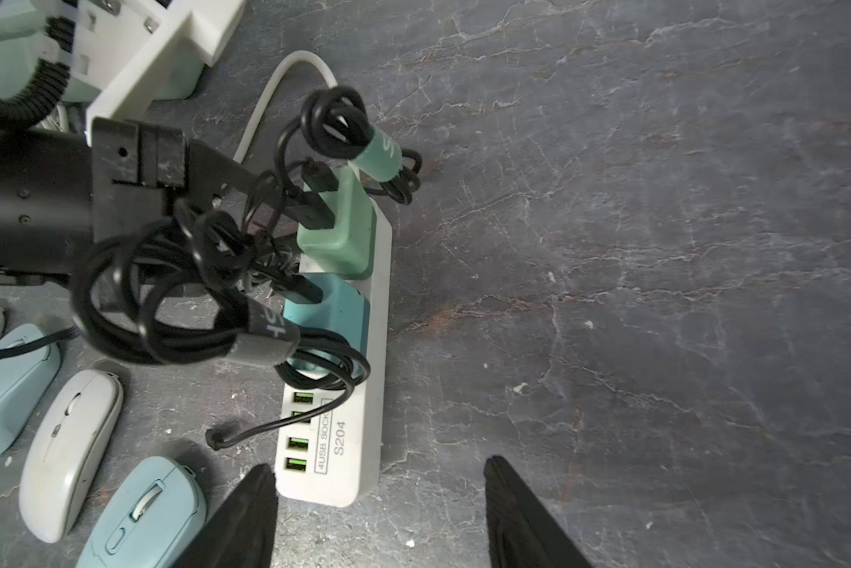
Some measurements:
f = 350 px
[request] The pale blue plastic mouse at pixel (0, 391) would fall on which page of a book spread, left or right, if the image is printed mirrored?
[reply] Right.
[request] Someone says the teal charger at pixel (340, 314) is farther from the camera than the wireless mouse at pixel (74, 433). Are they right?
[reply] No.
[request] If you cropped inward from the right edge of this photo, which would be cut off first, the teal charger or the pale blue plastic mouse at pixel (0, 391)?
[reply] The teal charger.
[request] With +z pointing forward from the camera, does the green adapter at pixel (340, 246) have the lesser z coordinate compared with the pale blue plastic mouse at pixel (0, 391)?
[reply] Yes.
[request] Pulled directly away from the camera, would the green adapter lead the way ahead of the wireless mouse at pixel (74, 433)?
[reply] No.
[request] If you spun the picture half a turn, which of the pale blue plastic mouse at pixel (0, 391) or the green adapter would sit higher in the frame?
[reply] The pale blue plastic mouse.
